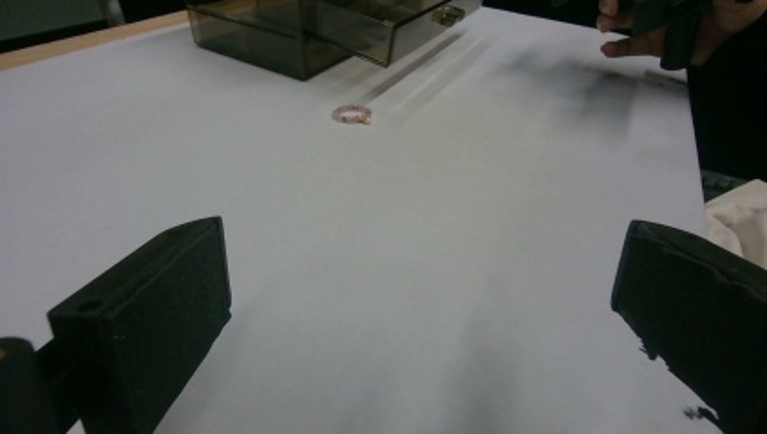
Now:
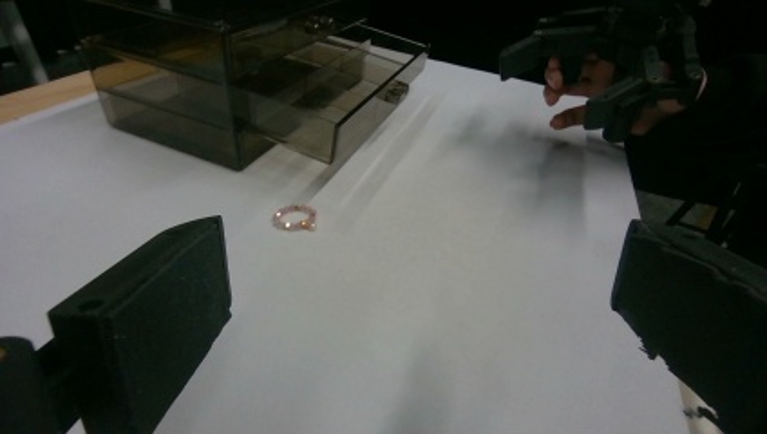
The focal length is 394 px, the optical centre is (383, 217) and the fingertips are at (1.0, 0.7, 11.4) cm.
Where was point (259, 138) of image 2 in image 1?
[324, 45]
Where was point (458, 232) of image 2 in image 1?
[502, 134]
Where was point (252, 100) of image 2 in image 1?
[320, 8]
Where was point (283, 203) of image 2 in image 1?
[342, 103]
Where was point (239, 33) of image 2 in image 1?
out of view
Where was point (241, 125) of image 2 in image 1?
[309, 34]
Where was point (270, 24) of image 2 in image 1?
out of view
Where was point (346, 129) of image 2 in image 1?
[403, 33]
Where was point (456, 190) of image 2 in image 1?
[503, 104]
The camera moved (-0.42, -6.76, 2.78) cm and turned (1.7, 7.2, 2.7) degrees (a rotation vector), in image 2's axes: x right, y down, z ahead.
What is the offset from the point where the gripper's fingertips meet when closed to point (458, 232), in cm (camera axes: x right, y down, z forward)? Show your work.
In image 1: (502, 134)
Lens distortion: small
Corrected for the turn = (502, 134) rotated by (-1.7, -7.2, -2.7) degrees = (446, 144)
Disparity in y = 144 - 232 = -88 px
Pixels from centre = 144 - 217 = -73 px
Depth = (focal length × move down - pixels from centre × move ahead) / disparity = (394 × (-6.76) - (-73) × 2.78) / (-88) = (-2663.44 - (-202.94)) / (-88) = -2460.5 / (-88) = 28.0 cm
Right of the camera = (x - centre x) × depth / focal length = (458 - 383) × 28.0 / 394 = 5.3 cm
Down from the camera = (y - centre y) × depth / focal length = (232 - 217) × 28.0 / 394 = 1.1 cm
From the fingertips = (right, down, depth) - fingertips = (5.3, 1.1, 28.0) - (1.0, 0.7, 11.4) = (4.3, 0.4, 16.6) cm
Is that point where the fingertips would close? no
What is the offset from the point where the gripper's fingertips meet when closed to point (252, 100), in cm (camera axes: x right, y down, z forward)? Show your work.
In image 1: (320, 8)
Lens distortion: small
Corrected for the turn = (320, 8) rotated by (-1.7, -7.2, -2.7) degrees = (260, 21)
Disparity in y = 21 - 100 = -79 px
Pixels from centre = 21 - 217 = -196 px
Depth = (focal length × move down - pixels from centre × move ahead) / disparity = (394 × (-6.76) - (-196) × 2.78) / (-79) = (-2663.44 - (-544.88)) / (-79) = -2118.56 / (-79) = 26.8 cm
Right of the camera = (x - centre x) × depth / focal length = (252 - 383) × 26.8 / 394 = -8.9 cm
Down from the camera = (y - centre y) × depth / focal length = (100 - 217) × 26.8 / 394 = -8.0 cm
From the fingertips = (right, down, depth) - fingertips = (-8.9, -8.0, 26.8) - (1.0, 0.7, 11.4) = (-9.9, -8.7, 15.4) cm
Is that point where the fingertips would close? no
